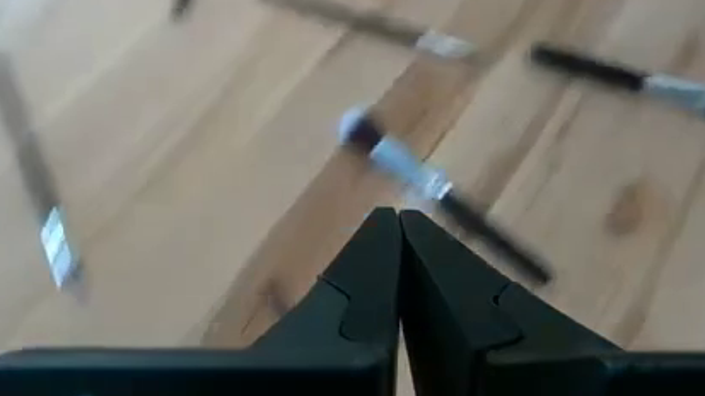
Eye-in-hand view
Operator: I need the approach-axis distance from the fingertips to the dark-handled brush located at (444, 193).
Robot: 18.6 centimeters
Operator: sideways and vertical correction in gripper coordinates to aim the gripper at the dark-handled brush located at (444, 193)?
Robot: right: 4.0 centimeters and down: 7.7 centimeters
